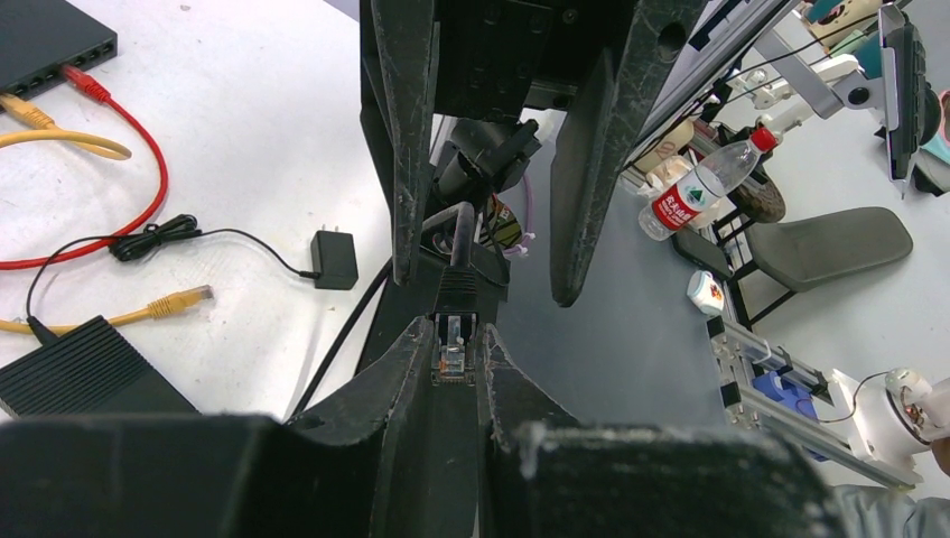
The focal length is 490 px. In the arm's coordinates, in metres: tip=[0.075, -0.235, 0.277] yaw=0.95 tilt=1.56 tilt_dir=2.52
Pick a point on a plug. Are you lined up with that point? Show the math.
Plug: pixel (331, 246)
Going straight down, the gripper lands at: (261, 506)
Offset right in the image ≈ -0.005 m, ignoring height (the point only appears right of the landing spot because of the viewpoint)
Offset up in the image ≈ 0.214 m
Image right, in the arm's axes = (cos(yaw), sin(yaw)) = (cos(0.95), sin(0.95)) = (0.582, 0.813)
Image up, in the arm's axes = (-sin(yaw), cos(yaw)) = (-0.813, 0.582)
Move = offset right × image right + offset up × image up = -0.005 × (0.582, 0.813) + 0.214 × (-0.813, 0.582) = (-0.177, 0.120) m
Target = tip + move = (0.075, -0.235) + (-0.177, 0.120) = (-0.102, -0.115) m
Distance to move = √((-0.177)² + 0.120²) = 0.214 m
Lined up (within 0.02 m)? 0.214 ≥ 0.02, so no
